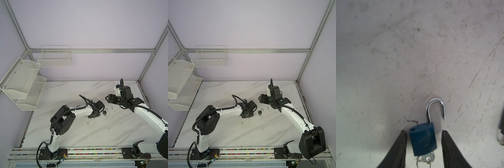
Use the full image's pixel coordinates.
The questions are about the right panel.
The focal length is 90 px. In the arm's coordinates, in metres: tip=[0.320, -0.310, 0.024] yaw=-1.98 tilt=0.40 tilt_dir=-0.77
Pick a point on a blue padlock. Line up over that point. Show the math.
Blue padlock: at (422, 139)
Where the gripper would land: (424, 137)
Gap right in the image ≈ -0.001 m
Gap up in the image ≈ 0.001 m
Image right, in the arm's axes = (cos(yaw), sin(yaw)) = (cos(-1.98), sin(-1.98)) = (-0.398, -0.917)
Image up, in the arm's axes = (-sin(yaw), cos(yaw)) = (0.917, -0.398)
Move = gap right × image right + gap up × image up = -0.001 × (-0.398, -0.917) + 0.001 × (0.917, -0.398) = (0.001, 0.001) m
New position = tip + move = (0.320, -0.310) + (0.001, 0.001) = (0.321, -0.309) m
Distance to move = √(0.001² + 0.001²) = 0.001 m
Lined up to begin with (within 0.02 m)? 0.001 < 0.02, so yes
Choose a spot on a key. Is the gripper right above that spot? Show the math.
Key: at (428, 158)
Where the gripper would land: (424, 137)
Gap right in the image ≈ 0.006 m
Gap up in the image ≈ -0.029 m
Image right, in the arm's axes = (cos(yaw), sin(yaw)) = (cos(-1.98), sin(-1.98)) = (-0.398, -0.917)
Image up, in the arm's axes = (-sin(yaw), cos(yaw)) = (0.917, -0.398)
Move = gap right × image right + gap up × image up = 0.006 × (-0.398, -0.917) + (-0.029) × (0.917, -0.398) = (-0.029, 0.006) m
New position = tip + move = (0.320, -0.310) + (-0.029, 0.006) = (0.291, -0.304) m
Distance to move = √((-0.029)² + 0.006²) = 0.030 m
Lined up (within 0.02 m)? 0.030 ≥ 0.02, so no
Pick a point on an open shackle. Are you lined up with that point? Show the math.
Open shackle: at (436, 107)
Where the gripper would land: (424, 137)
Gap right in the image ≈ 0.014 m
Gap up in the image ≈ 0.026 m
Image right, in the arm's axes = (cos(yaw), sin(yaw)) = (cos(-1.98), sin(-1.98)) = (-0.398, -0.917)
Image up, in the arm's axes = (-sin(yaw), cos(yaw)) = (0.917, -0.398)
Move = gap right × image right + gap up × image up = 0.014 × (-0.398, -0.917) + 0.026 × (0.917, -0.398) = (0.018, -0.023) m
New position = tip + move = (0.320, -0.310) + (0.018, -0.023) = (0.338, -0.333) m
Distance to move = √(0.018² + (-0.023)²) = 0.029 m
Lined up (within 0.02 m)? 0.029 ≥ 0.02, so no
